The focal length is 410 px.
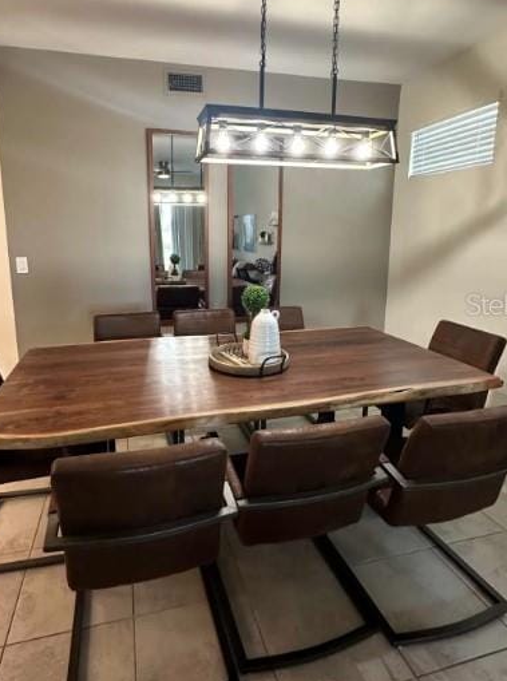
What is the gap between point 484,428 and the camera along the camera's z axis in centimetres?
147

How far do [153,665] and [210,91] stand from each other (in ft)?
11.5

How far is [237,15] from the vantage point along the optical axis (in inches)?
90.4

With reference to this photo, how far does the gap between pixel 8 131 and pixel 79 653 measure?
10.4 ft

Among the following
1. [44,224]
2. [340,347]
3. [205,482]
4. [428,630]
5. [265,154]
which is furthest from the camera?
[44,224]

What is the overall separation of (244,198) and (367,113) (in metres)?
1.38

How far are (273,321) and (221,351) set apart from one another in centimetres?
34

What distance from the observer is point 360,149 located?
7.08ft

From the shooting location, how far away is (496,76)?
9.11 ft

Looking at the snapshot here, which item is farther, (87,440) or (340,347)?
(340,347)

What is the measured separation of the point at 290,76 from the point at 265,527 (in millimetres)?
3404

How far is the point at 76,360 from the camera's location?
6.72 ft

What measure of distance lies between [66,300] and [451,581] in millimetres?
3009

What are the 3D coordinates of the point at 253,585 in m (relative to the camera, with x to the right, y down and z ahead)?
(-0.01, 1.02, 1.85)

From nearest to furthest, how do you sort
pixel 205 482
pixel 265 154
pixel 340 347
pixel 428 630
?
pixel 205 482 → pixel 428 630 → pixel 265 154 → pixel 340 347

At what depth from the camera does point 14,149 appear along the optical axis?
2.84 meters

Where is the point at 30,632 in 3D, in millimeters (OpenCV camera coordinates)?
(-839, 1075, 1586)

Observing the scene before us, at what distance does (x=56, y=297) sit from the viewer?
3203 mm

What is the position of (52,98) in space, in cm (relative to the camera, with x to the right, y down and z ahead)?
(-151, -182, 284)

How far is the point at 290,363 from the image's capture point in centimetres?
213

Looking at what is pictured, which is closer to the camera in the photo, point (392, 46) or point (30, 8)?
point (30, 8)

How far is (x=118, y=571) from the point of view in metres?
1.26

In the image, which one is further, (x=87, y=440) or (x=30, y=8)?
(x=30, y=8)
